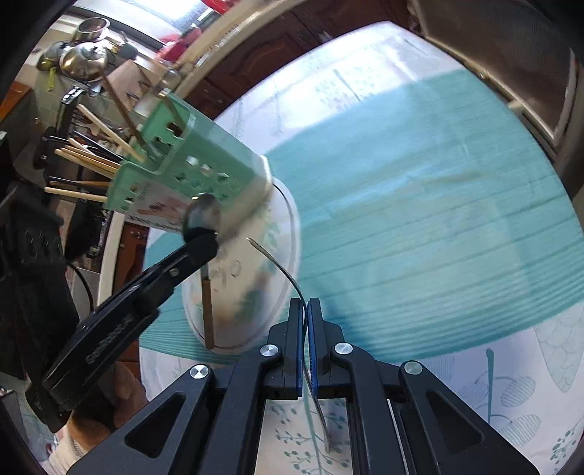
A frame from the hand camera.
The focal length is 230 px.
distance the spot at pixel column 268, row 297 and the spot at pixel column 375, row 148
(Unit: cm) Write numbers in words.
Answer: sixteen centimetres
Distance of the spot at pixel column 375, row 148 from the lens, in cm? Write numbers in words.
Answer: eighteen centimetres
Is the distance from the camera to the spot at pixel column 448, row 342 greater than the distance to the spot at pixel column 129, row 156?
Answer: no
